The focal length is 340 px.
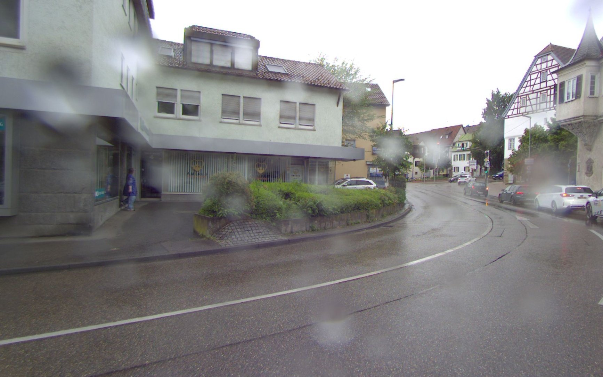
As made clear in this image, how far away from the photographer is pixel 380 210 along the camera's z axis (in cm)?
1506

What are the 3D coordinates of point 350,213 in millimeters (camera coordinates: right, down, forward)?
(1879, 902, 12927)

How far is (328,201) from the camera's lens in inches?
473

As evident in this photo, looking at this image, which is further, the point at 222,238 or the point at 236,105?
the point at 236,105

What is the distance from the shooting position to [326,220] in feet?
38.2

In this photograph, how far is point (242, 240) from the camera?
29.7 ft

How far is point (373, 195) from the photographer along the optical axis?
15.2m

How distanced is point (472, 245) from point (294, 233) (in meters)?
4.85

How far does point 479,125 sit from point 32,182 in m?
81.2

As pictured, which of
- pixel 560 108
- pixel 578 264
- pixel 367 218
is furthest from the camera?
pixel 560 108

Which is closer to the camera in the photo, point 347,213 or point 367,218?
point 347,213

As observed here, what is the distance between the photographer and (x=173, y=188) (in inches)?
713

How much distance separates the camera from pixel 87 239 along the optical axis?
27.9 feet

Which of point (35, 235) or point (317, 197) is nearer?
point (35, 235)

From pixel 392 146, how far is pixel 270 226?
39.8 feet

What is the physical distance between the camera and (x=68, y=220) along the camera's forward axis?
8691mm

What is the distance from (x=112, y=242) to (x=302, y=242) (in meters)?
5.11

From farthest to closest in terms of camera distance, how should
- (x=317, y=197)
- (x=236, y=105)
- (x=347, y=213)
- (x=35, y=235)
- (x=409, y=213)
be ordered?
(x=236, y=105) > (x=409, y=213) > (x=347, y=213) > (x=317, y=197) > (x=35, y=235)

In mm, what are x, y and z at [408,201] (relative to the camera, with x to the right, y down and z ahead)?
(7094, 837, 22607)

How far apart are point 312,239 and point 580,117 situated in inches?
870

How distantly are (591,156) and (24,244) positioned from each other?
29929 mm

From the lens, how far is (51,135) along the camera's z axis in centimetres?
854

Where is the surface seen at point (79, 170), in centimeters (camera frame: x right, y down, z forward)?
(-558, -42, 872)
